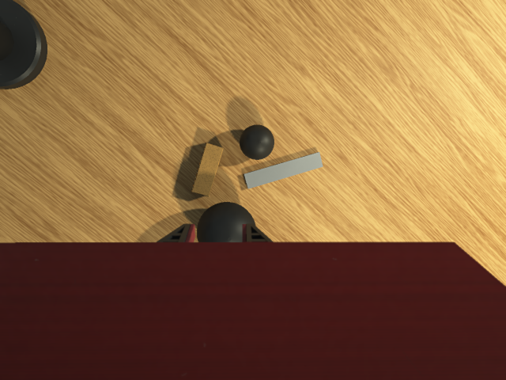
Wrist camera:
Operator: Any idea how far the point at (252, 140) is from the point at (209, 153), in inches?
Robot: 2
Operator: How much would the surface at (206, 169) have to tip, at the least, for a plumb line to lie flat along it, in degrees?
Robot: 90
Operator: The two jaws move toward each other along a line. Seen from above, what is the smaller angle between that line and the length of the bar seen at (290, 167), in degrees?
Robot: 16
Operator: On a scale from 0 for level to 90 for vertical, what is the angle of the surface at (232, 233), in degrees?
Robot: 10
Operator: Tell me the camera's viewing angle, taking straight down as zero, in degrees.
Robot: 11
